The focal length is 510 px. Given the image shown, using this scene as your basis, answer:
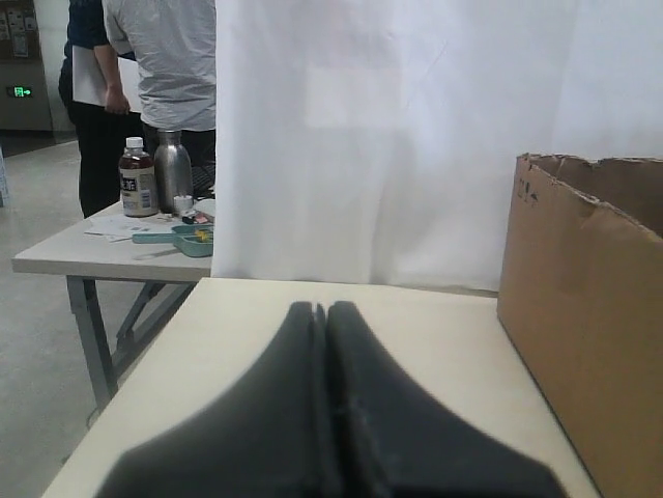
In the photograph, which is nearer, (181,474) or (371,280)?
(181,474)

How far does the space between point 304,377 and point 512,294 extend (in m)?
0.546

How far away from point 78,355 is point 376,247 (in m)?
1.543

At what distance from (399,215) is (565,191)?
263mm

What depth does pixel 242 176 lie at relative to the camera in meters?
0.683

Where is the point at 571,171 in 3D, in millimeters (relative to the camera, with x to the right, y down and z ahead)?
(272, -61, 579)

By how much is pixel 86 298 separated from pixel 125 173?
275 millimetres

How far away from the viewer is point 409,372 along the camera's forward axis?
52.4 cm

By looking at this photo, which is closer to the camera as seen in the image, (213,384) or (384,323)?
(213,384)

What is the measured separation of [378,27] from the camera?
609 millimetres

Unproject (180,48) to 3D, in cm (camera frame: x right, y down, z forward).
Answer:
(-45.5, -54.3, 157.1)

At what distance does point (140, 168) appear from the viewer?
101.1 centimetres

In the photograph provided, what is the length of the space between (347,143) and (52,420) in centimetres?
137.3

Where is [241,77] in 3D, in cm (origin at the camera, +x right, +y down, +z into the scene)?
(-11.0, -18.6, 64.1)

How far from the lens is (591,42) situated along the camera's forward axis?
61.0 centimetres

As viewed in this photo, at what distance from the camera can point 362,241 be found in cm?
70.0

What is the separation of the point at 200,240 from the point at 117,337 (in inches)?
11.34

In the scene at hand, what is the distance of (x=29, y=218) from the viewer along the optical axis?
316.6 centimetres

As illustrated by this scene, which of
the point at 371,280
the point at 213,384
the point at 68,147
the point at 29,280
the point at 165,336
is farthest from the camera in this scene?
the point at 68,147

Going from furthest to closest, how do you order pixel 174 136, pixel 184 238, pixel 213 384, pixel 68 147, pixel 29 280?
pixel 68 147 → pixel 29 280 → pixel 174 136 → pixel 184 238 → pixel 213 384

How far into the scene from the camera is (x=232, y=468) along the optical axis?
0.052 metres

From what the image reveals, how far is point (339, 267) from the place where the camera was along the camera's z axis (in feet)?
2.356

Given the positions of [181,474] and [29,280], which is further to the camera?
[29,280]
